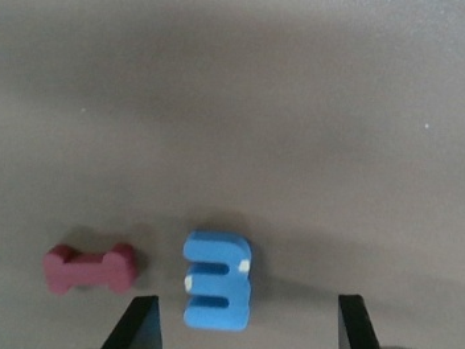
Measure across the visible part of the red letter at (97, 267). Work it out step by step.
Actual size ≈ 3.4 cm
Edge pixels: (44, 269), (139, 267)
Size in pixels = √((139 − 44)² + (269 − 267)²) = 95 px
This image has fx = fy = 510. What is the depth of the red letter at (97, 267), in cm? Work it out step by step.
Distance from the camera = focal length × actual size ÷ size in pixels = 510 × 3.4 ÷ 95 = 18.3 cm
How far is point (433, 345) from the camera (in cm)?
19.4
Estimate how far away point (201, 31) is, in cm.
16.8
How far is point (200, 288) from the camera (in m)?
0.184
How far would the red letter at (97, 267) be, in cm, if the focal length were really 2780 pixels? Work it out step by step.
Distance from the camera = focal length × actual size ÷ size in pixels = 2780 × 3.4 ÷ 95 = 99.5 cm
